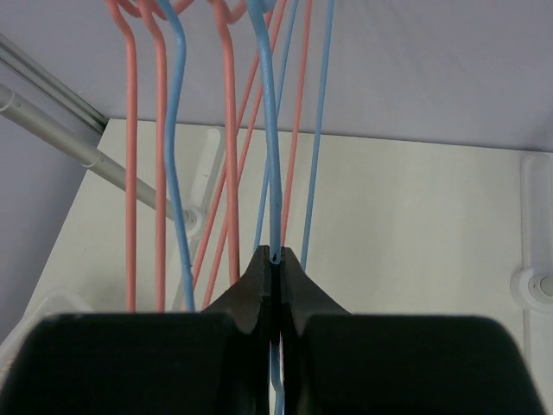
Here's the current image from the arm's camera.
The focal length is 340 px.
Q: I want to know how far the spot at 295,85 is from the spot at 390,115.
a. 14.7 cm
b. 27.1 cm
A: a
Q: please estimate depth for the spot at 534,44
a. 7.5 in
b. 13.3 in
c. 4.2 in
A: b
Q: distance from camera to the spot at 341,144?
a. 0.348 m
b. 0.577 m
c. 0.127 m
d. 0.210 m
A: b
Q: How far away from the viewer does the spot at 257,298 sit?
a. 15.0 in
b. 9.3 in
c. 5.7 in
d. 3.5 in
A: d
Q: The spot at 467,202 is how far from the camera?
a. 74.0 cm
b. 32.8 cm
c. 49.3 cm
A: c
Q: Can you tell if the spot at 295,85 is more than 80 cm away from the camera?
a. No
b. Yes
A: a
